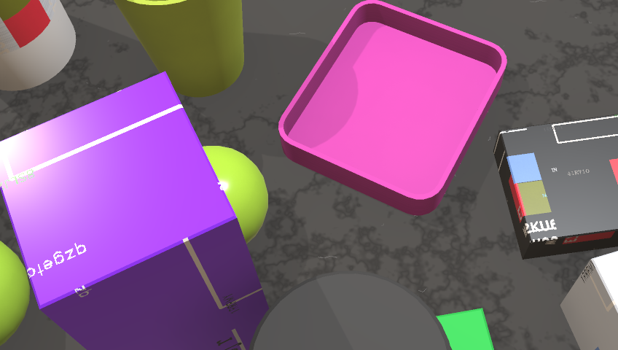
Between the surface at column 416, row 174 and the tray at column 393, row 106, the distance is 5.3 centimetres.
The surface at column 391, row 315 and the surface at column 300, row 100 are 23.1 centimetres apart.
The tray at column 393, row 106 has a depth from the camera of 50.7 centimetres.
